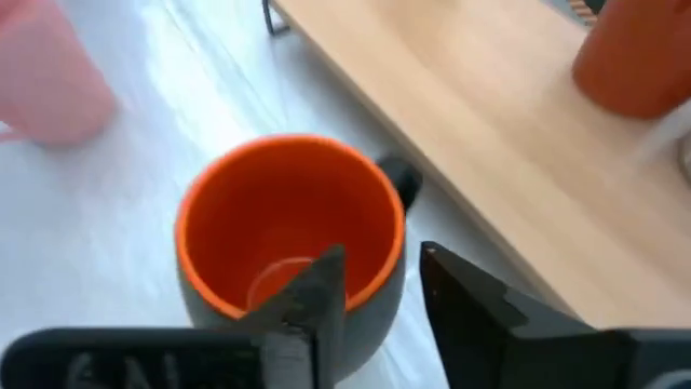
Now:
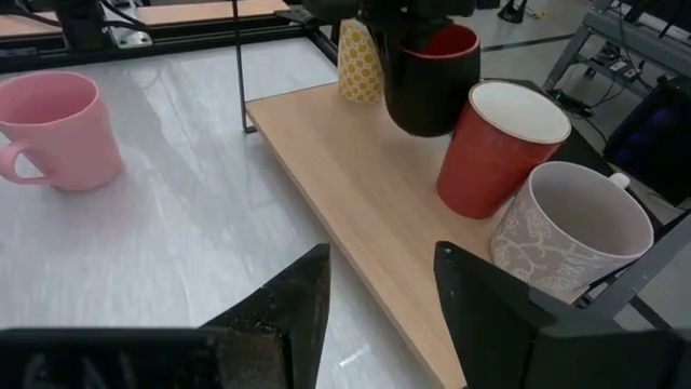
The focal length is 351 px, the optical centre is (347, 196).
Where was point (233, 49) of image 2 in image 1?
out of view
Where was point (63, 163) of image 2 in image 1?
[24, 106]
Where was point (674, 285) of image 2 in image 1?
out of view
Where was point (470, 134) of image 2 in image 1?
out of view
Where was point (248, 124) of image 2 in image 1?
[275, 21]
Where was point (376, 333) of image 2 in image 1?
hidden
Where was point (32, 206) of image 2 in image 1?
[11, 172]
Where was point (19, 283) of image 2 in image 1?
[13, 277]
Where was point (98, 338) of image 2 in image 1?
on the gripper
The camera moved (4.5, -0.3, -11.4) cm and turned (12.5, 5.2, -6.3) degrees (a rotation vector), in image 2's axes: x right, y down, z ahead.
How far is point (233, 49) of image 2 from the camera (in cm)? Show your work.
Same point in image 1: out of view, so can't triangulate
Depth ≈ 60.8 cm
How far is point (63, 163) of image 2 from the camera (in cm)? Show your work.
Same point in image 1: (24, 106)
Lens distortion: small
Corrected for the turn = (24, 106) rotated by (-12.5, -5.2, 6.3) degrees = (-15, 142)
Disparity in x = -15 - 63 = -78 px
Pixels from centre = -15 - 347 = -362 px
Depth = (focal length · move right - pixels from centre · move ahead) / disparity = (351 · 4.5 - (-362) · (-11.4)) / (-78) = (1579.5 - 4126.8) / (-78) = -2547.3 / (-78) = 32.7 cm
